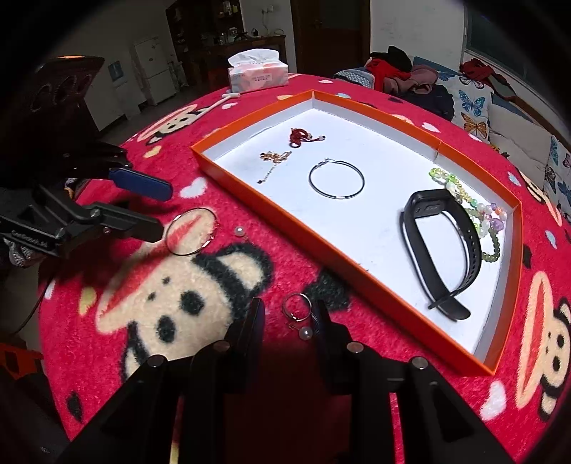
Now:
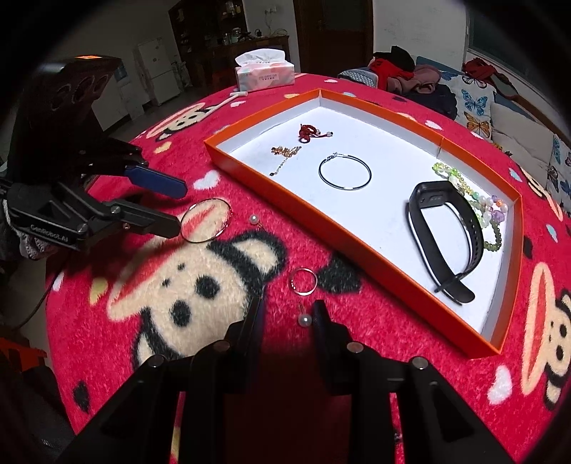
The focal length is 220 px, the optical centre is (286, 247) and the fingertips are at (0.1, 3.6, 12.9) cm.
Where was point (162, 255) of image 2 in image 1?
[148, 267]
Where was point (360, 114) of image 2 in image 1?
[355, 117]
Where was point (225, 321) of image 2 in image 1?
[209, 338]
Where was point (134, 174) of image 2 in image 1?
[117, 177]
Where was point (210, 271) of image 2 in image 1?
[194, 286]
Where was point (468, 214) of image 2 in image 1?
[466, 224]
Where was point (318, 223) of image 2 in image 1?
[305, 238]
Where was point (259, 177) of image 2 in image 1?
[244, 186]
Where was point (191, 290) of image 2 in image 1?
[175, 305]
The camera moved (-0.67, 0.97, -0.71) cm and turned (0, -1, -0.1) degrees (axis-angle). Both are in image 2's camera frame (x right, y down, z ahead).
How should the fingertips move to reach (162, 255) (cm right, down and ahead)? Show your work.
In image 1: (148, 267)
Lens distortion: too large to triangulate
Estimated depth ~ 16.2 cm
Right of the camera ~ -10.2 cm
Down from the camera ~ 0.7 cm
Offset = (right, down, depth) - fingertips = (-10.2, 0.7, 16.2) - (0.1, 3.6, 12.9) = (-10.3, -2.9, 3.3) cm
If I closed now, would that point be between the fingertips? no
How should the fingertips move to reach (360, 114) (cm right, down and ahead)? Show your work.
In image 1: (355, 117)
Lens distortion: too large to triangulate
Estimated depth ~ 24.0 cm
Right of the camera ~ 9.8 cm
Down from the camera ~ -17.5 cm
Offset = (right, down, depth) - fingertips = (9.8, -17.5, 24.0) - (0.1, 3.6, 12.9) = (9.7, -21.1, 11.1) cm
If I closed now, would that point be between the fingertips? no
